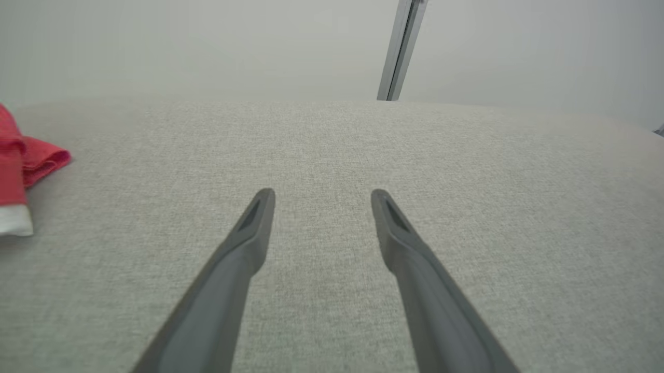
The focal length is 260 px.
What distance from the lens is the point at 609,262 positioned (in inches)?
6.69

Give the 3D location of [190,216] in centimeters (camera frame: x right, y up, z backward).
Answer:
(-9.5, -2.5, -17.0)

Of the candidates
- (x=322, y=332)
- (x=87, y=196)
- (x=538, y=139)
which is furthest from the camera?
(x=538, y=139)

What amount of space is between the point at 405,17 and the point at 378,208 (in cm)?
61.4

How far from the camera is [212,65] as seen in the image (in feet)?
1.872

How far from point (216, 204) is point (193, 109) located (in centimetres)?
16.8

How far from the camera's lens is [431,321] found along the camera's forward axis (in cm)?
5.8

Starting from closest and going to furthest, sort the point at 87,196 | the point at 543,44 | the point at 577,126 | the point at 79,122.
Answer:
the point at 87,196 → the point at 79,122 → the point at 577,126 → the point at 543,44

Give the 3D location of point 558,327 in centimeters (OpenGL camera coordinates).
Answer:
(12.8, -8.4, -13.6)

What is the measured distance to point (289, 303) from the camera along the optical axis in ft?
0.439

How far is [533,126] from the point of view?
327 millimetres

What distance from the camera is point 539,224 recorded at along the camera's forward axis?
0.625ft

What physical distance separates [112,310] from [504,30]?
83.1 centimetres

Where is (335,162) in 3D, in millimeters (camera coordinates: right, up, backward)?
(3, 14, -224)

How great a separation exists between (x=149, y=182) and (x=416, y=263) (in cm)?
20.2

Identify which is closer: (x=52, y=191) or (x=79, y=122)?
(x=52, y=191)

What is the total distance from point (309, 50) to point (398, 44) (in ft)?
0.687

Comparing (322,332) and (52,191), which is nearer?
(322,332)

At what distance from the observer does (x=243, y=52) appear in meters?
0.561

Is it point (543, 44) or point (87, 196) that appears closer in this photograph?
point (87, 196)

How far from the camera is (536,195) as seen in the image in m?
0.215

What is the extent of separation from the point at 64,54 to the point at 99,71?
0.234 feet

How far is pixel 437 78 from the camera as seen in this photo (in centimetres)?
66.3
